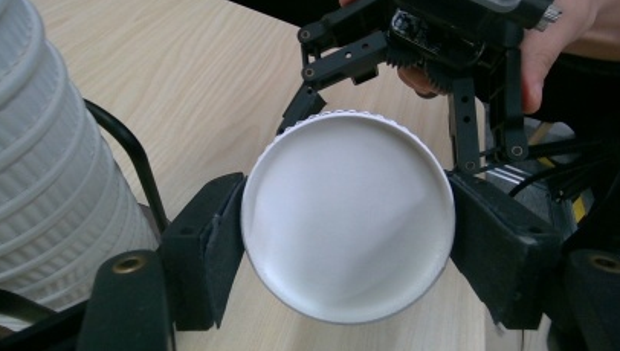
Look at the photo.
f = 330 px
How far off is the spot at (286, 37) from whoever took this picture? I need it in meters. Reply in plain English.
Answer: Along the camera's viewing axis, the spot at (286, 37) is 0.429 m out.
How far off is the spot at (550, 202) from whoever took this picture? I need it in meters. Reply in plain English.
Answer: Along the camera's viewing axis, the spot at (550, 202) is 1.227 m out.
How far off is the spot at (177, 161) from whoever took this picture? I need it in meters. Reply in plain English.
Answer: Along the camera's viewing axis, the spot at (177, 161) is 0.288 m out.
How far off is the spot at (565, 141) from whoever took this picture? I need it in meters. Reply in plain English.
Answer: Along the camera's viewing axis, the spot at (565, 141) is 1.156 m out.
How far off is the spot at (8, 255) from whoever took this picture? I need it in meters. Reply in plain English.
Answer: Along the camera's viewing axis, the spot at (8, 255) is 0.101 m out.
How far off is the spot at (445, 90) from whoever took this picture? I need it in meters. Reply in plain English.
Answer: Along the camera's viewing axis, the spot at (445, 90) is 0.172 m out.
